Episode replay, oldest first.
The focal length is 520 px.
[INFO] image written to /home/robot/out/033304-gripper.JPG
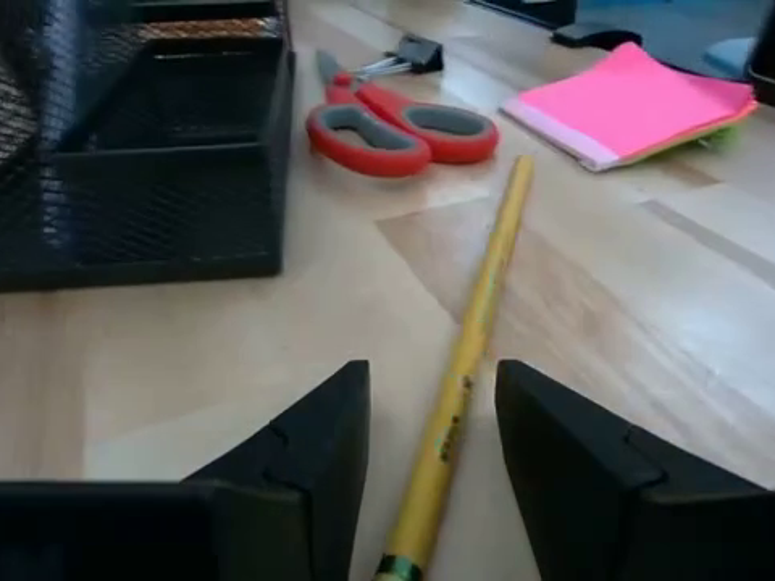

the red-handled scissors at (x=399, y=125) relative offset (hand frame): left by 0.2 inches, up by 1.9 inches and forward by 5.8 inches
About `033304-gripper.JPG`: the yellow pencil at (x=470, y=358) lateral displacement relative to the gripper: right by 0.4 inches
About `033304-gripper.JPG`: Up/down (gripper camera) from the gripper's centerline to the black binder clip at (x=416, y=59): up
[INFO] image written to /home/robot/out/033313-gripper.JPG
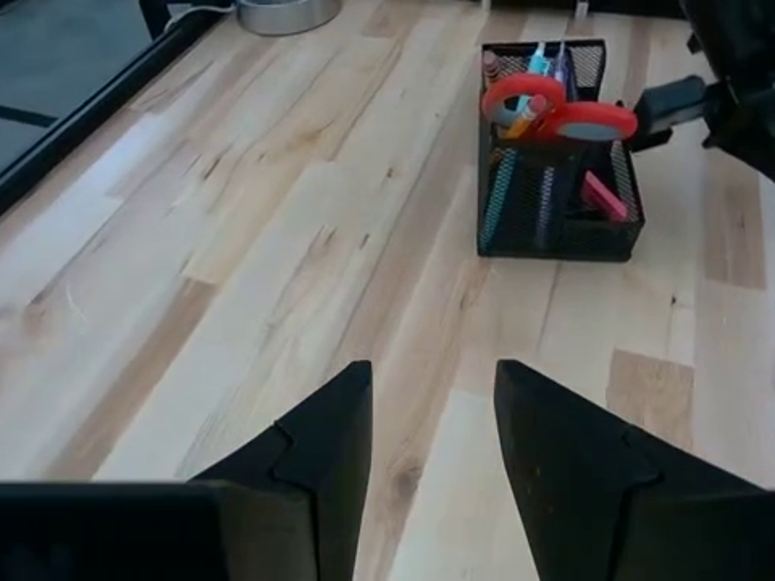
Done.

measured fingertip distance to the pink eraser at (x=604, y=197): 11.5 inches
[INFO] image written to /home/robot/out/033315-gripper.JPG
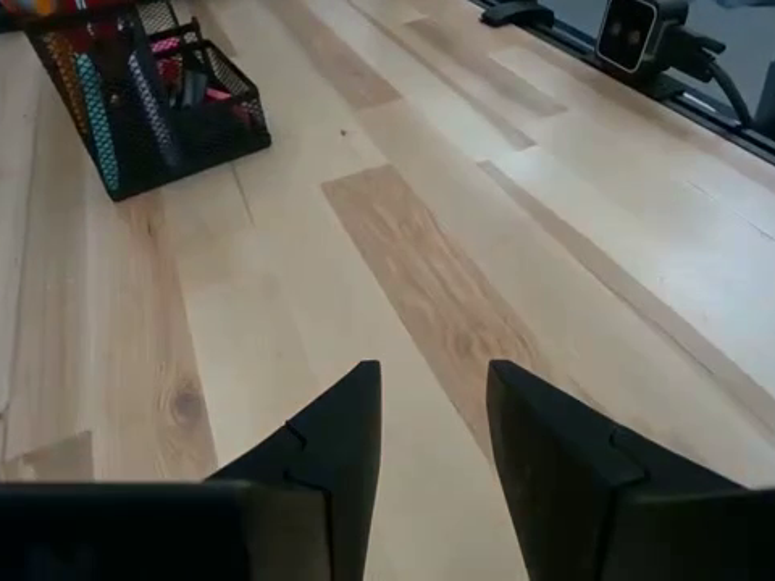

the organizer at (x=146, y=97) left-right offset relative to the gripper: left by 5.9 inches
